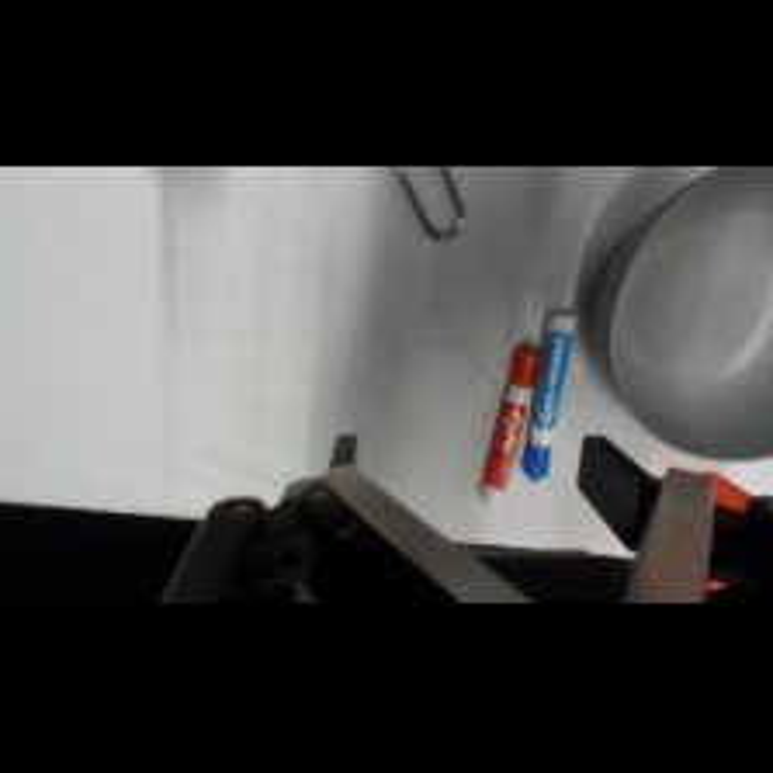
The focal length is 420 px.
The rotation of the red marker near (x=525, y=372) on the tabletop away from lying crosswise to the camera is 80 deg.
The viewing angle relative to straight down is 16 deg.
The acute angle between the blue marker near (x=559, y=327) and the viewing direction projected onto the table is 6 deg.
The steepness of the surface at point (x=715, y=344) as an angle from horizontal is 2 deg.
